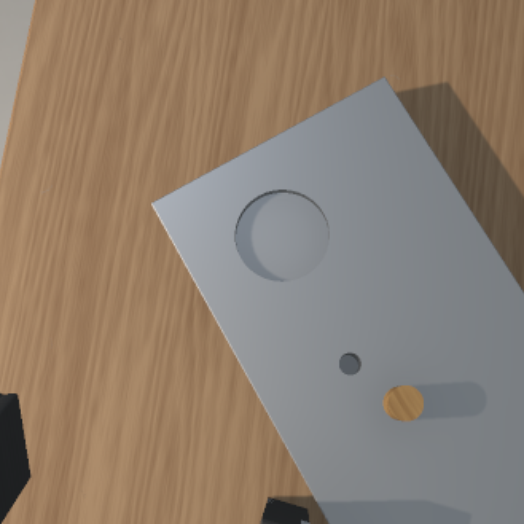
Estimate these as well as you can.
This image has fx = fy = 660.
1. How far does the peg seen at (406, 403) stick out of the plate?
1.5cm
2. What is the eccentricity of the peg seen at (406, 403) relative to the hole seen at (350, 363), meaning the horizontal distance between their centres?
2.4cm
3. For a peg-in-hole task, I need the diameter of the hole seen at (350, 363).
0.9cm
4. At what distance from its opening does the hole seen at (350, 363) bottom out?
1.4cm
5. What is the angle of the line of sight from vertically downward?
13°
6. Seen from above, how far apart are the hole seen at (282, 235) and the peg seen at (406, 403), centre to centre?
8.2cm
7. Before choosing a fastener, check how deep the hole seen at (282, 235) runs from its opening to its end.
0.4cm
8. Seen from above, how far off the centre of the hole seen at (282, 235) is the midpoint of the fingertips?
7.3cm
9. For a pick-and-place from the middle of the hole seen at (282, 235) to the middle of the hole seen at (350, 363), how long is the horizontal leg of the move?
5.9cm
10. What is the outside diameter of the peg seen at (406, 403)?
1.3cm
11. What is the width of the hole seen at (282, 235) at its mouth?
3.9cm
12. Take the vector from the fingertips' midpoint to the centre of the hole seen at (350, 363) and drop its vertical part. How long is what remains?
2.3cm
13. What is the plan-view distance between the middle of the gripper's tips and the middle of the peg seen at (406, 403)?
3.1cm
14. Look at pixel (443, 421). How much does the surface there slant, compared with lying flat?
0°
